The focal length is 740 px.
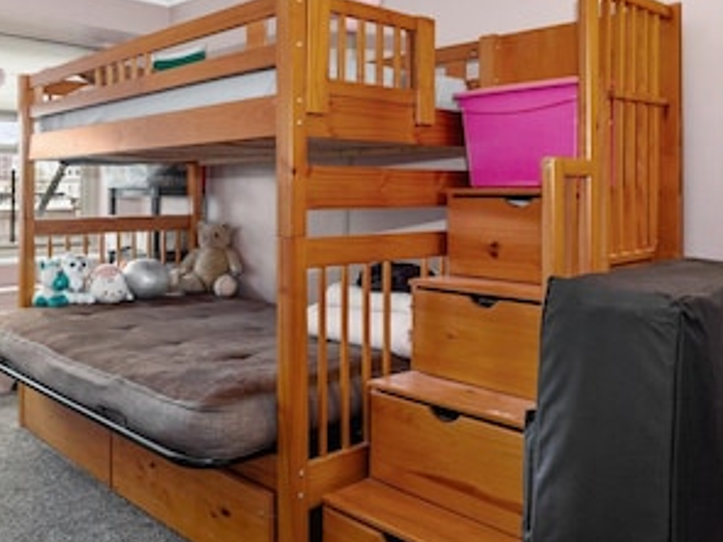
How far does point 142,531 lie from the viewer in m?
2.52

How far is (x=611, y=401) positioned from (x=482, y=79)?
1.59m

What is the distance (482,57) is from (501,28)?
284 millimetres

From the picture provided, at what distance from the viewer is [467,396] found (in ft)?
7.07

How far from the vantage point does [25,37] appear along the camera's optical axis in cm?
416

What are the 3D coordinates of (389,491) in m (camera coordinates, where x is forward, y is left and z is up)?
(2.21, -0.06, -0.62)

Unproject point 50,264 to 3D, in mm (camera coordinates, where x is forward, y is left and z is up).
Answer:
(3447, 1533, 27)

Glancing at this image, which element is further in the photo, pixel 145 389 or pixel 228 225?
pixel 228 225

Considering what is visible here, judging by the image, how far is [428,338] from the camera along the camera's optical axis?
7.69 feet

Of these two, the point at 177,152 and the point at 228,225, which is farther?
the point at 228,225

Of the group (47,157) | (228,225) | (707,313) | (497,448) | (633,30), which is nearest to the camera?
(707,313)

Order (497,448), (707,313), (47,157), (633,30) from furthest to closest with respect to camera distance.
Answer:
(47,157), (633,30), (497,448), (707,313)

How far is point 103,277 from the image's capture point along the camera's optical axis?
350 centimetres

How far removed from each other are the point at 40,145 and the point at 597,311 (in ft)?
8.83

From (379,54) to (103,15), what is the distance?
8.91 feet

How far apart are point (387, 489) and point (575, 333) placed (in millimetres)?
836

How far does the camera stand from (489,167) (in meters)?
2.46

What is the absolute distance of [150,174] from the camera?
4.39 meters

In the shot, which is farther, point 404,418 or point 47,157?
point 47,157

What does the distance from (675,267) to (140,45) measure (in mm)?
1942

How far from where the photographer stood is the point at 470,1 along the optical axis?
125 inches

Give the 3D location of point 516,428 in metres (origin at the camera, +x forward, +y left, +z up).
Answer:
(1.97, -0.37, -0.38)

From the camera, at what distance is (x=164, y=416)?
2.10 meters
